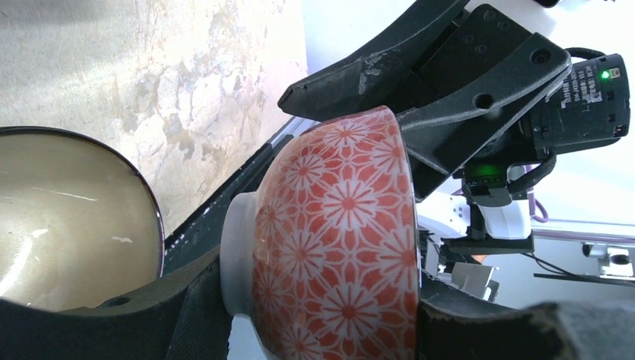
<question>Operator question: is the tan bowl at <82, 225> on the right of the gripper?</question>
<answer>No</answer>
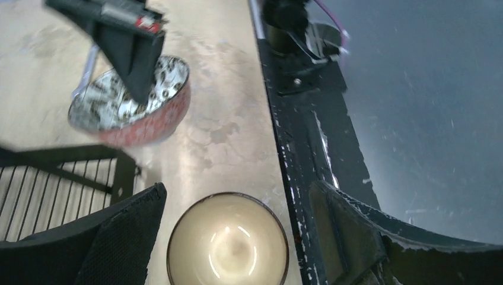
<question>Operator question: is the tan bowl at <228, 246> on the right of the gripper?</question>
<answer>No</answer>
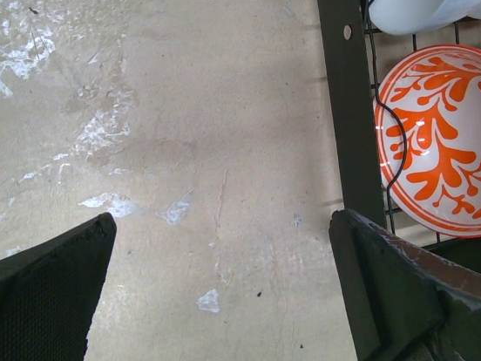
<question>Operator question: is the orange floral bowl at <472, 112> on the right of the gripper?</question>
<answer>Yes</answer>
